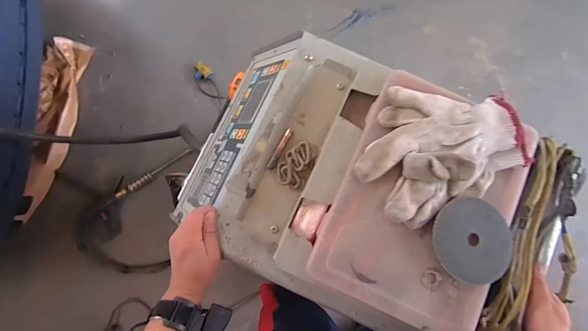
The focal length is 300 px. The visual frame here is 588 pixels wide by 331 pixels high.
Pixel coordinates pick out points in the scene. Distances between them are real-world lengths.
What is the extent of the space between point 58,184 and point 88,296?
0.544 meters

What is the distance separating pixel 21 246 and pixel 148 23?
1188 millimetres

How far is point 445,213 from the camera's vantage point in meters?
0.369

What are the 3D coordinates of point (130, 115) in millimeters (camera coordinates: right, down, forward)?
(-731, -223, 1351)

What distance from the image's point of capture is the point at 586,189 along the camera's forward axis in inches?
55.20

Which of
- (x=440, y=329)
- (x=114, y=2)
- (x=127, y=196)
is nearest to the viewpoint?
(x=440, y=329)

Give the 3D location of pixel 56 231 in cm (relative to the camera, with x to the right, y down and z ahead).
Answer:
(-107.1, 29.8, 135.9)

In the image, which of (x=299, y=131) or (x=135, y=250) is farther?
(x=135, y=250)

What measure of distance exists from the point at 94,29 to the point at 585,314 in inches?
106.15

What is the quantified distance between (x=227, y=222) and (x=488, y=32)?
1.780 meters

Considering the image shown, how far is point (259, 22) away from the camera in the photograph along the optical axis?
157.9 cm

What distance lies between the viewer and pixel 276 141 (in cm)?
43.7

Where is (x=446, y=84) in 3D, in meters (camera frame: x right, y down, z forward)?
(0.787, -0.419, 1.553)

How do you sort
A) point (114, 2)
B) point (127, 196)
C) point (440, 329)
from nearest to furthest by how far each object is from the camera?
point (440, 329)
point (127, 196)
point (114, 2)

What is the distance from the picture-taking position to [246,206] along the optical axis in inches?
16.78

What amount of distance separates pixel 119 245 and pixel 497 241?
1417 mm

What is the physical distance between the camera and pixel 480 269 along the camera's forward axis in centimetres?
36.5

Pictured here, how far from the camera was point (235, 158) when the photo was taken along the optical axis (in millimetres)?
495

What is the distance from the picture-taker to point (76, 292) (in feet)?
4.602

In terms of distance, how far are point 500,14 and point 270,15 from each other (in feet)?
3.893

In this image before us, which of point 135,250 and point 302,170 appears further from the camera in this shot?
point 135,250

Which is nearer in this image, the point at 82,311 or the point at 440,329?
the point at 440,329

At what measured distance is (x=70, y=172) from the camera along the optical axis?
53.61 inches
